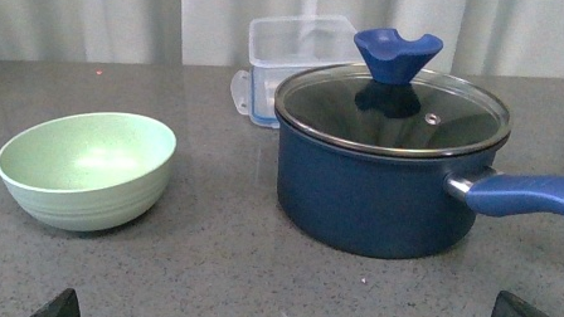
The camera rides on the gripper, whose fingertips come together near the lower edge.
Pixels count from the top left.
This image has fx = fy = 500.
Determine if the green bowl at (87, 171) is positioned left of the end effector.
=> Yep
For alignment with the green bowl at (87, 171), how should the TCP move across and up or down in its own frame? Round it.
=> Left by 13 centimeters, then down by 13 centimeters
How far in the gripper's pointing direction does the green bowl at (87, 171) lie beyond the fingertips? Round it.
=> 30 centimeters
